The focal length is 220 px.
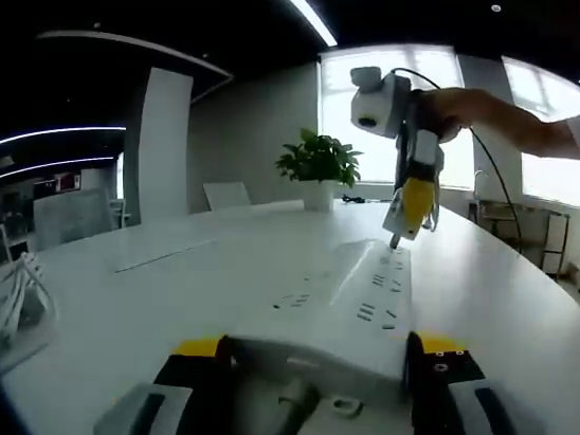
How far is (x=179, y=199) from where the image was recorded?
257.3 centimetres

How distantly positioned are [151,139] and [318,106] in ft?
6.386

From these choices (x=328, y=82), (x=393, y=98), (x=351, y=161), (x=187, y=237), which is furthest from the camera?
(x=328, y=82)

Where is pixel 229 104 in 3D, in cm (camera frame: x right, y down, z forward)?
(-86.6, -155.7, 273.5)

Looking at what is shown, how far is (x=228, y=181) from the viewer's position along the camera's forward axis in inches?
112.62

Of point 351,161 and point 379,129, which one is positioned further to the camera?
point 351,161

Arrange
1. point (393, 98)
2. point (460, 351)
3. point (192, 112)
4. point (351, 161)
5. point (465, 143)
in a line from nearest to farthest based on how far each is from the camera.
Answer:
1. point (460, 351)
2. point (393, 98)
3. point (351, 161)
4. point (465, 143)
5. point (192, 112)

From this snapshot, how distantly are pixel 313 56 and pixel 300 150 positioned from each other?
2.088 m

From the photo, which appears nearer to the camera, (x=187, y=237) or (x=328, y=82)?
(x=187, y=237)

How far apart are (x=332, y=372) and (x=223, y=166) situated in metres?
3.024

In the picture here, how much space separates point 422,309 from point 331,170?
0.781 meters

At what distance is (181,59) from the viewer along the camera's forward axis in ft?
6.530

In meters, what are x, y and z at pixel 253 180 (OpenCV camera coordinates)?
(-0.449, -0.452, 2.697)

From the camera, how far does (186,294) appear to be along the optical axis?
0.174m

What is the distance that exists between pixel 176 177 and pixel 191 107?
132.4 cm

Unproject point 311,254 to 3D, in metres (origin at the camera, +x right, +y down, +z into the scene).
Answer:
(0.030, 0.051, 0.308)

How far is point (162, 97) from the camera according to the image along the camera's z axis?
7.051ft

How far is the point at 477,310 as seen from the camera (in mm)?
120

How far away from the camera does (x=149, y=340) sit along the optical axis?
0.348 ft

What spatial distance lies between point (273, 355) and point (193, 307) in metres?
0.096

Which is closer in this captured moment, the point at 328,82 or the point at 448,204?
the point at 448,204

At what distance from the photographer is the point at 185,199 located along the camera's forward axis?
8.731ft

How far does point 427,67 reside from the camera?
5.446 ft
